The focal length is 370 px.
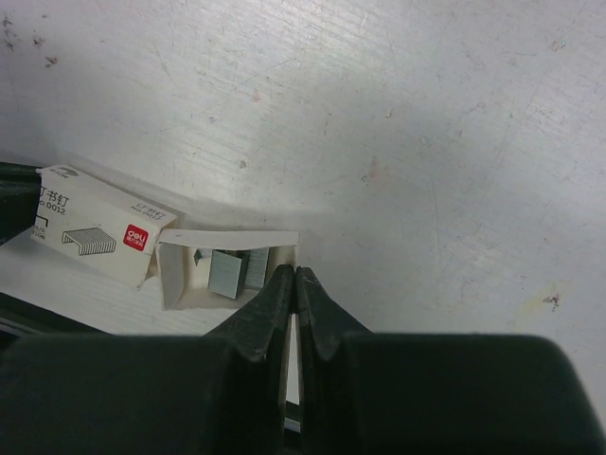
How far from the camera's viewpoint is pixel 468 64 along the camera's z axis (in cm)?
13.3

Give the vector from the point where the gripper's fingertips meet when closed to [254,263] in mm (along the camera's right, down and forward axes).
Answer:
(-16, -4, -1)

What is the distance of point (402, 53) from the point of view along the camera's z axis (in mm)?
133

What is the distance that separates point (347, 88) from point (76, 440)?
134 millimetres

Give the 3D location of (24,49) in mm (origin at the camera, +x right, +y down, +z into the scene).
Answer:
(-105, -67, 139)

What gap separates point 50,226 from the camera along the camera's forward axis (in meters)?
0.143

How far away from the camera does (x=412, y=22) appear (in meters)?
0.130

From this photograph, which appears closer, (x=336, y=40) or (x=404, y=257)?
(x=336, y=40)

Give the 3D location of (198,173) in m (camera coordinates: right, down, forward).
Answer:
(-0.042, -0.021, 0.153)

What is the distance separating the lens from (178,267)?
0.149 m

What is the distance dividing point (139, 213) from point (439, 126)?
11.9 centimetres

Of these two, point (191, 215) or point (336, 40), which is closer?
point (336, 40)

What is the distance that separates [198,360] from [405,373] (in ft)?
0.059

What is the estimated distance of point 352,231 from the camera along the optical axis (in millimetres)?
158

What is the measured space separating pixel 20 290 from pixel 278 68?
161mm

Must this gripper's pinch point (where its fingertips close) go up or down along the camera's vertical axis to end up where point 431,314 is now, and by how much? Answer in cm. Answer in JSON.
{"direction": "down", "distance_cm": 2.1}

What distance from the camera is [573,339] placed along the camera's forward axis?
170 mm

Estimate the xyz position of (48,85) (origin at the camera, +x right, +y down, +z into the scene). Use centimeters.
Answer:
(-9.8, -5.5, 14.3)

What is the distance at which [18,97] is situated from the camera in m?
0.145

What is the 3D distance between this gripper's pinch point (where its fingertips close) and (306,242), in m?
0.017

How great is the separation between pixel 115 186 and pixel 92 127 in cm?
2.5

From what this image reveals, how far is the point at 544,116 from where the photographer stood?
13.8 cm

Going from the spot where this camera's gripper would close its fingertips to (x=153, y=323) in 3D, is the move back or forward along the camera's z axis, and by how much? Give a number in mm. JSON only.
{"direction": "forward", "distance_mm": 31}

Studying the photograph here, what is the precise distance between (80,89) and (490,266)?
0.183 m

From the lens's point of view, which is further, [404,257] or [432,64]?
[404,257]
